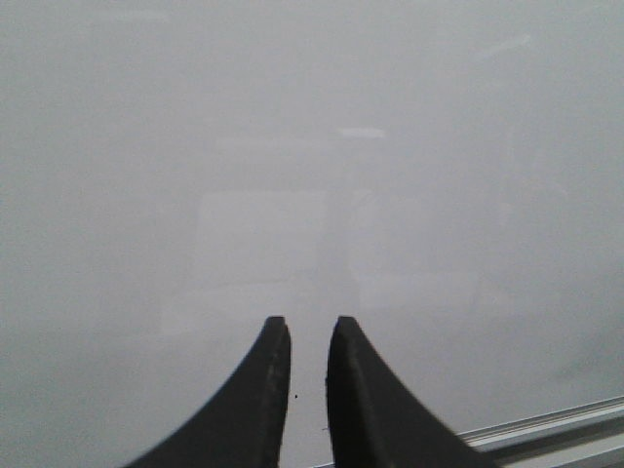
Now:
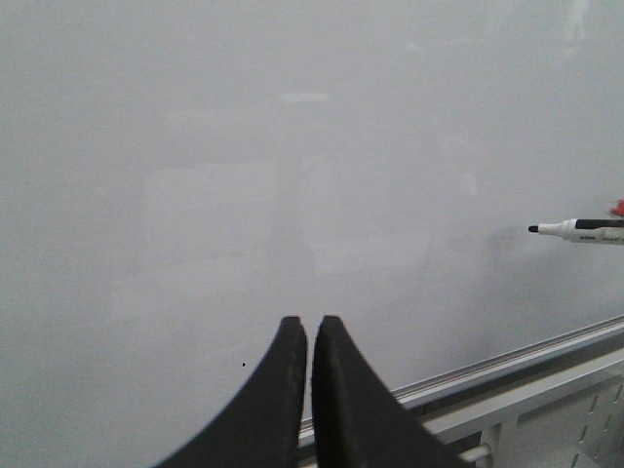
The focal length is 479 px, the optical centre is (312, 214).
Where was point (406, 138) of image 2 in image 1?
[461, 177]
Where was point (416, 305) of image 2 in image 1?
[461, 350]
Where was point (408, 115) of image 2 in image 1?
[464, 154]
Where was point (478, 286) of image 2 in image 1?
[529, 335]
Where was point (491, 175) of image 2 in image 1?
[549, 220]
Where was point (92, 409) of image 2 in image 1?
[129, 422]
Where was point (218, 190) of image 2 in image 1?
[270, 216]
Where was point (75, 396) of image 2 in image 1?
[115, 408]
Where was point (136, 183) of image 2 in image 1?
[193, 205]
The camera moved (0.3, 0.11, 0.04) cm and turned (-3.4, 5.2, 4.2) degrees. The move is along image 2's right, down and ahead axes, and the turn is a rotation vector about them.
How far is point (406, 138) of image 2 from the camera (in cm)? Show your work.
Same point in image 1: (461, 177)
Lens distortion: small
Without the rotation = (461, 177) rotated by (3.4, -5.2, -4.2) degrees = (411, 140)
Disparity in x = 411 − 406 = 5 px, too small to triangulate
Depth ≈ 28.2 cm
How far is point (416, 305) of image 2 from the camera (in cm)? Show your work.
Same point in image 1: (461, 350)
Lens distortion: small
Without the rotation = (461, 350) rotated by (3.4, -5.2, -4.2) degrees = (421, 308)
Disparity in x = 421 − 416 = 5 px, too small to triangulate
Depth ≈ 33.6 cm
